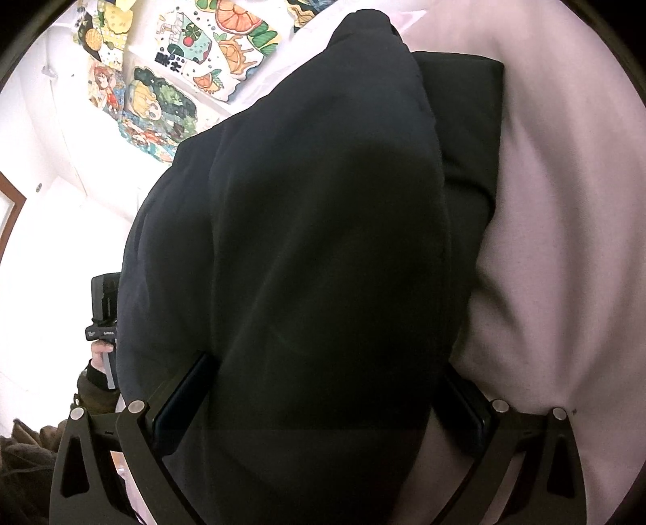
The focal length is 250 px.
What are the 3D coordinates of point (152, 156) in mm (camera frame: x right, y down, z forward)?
(-714, -523, 784)

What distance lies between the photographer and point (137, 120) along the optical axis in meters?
0.562

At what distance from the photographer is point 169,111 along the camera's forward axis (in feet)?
1.717

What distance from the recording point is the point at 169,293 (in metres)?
0.117

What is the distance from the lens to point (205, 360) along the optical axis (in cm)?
9.6

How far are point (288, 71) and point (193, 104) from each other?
317 millimetres

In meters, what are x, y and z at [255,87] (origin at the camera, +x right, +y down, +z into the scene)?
(-0.145, -0.437, 0.428)

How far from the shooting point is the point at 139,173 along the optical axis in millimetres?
967

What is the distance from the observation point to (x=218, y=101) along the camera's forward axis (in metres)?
0.478

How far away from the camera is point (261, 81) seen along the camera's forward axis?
41.1 centimetres

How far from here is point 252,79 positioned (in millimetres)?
404

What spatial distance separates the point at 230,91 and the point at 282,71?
15.3cm

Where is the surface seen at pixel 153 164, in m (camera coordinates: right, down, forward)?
(-0.753, -0.519, 0.849)

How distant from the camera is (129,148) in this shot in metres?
0.745
